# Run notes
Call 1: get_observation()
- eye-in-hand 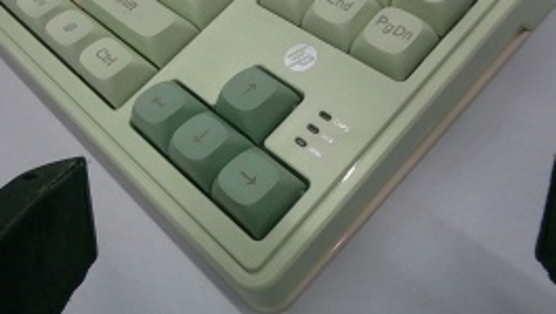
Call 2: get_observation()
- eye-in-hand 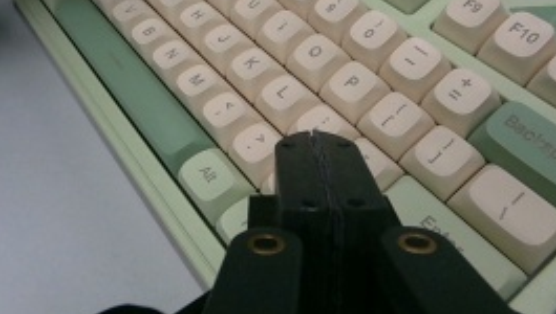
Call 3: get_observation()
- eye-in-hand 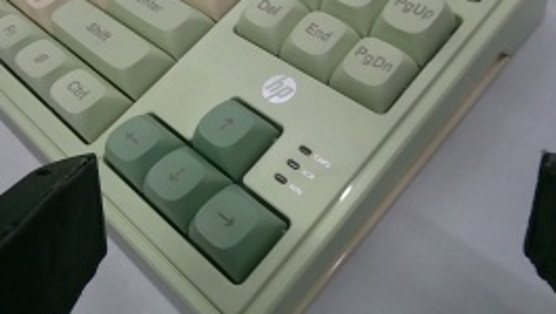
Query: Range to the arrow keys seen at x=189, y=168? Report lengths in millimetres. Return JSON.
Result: {"value_mm": 117}
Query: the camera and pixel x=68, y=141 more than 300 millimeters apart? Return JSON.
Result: {"value": false}
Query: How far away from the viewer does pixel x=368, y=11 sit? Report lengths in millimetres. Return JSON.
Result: {"value_mm": 129}
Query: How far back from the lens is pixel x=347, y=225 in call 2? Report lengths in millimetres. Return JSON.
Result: {"value_mm": 76}
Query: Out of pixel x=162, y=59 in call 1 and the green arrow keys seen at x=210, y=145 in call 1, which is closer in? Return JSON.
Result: {"value": "green arrow keys seen at x=210, y=145 in call 1"}
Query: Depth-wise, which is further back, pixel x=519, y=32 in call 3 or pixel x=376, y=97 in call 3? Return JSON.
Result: {"value": "pixel x=519, y=32 in call 3"}
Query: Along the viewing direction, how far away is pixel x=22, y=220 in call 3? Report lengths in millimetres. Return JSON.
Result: {"value_mm": 65}
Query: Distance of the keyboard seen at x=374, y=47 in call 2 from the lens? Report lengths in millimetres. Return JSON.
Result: {"value_mm": 153}
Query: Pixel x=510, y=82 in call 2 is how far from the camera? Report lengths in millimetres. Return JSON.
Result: {"value_mm": 143}
